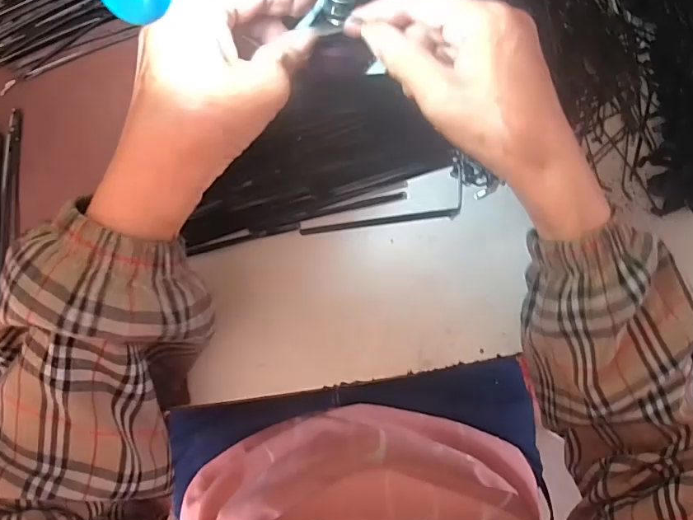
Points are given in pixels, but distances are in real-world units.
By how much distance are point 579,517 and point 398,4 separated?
0.305 metres

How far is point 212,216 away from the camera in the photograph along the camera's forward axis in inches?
12.47

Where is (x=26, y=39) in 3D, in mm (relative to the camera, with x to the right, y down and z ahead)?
(-241, -178, 307)

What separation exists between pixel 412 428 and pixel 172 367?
21.1 centimetres

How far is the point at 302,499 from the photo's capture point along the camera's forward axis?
1.017 ft

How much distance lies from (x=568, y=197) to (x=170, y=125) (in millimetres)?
174

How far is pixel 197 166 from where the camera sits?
19.7cm

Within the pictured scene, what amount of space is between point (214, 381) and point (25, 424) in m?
0.132

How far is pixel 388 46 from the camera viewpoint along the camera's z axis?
0.794 ft

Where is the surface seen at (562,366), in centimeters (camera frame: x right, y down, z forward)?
(11.6, 5.4, 24.9)

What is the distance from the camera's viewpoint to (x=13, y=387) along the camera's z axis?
194mm

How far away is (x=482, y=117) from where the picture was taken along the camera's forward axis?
0.212 metres

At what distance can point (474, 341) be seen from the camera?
315 mm

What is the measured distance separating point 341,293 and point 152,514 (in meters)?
0.189

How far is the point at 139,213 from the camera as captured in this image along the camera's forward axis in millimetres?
184

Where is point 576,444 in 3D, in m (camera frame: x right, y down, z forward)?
(0.154, 0.118, 0.294)

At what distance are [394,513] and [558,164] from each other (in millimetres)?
219

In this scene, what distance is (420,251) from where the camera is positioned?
0.319m
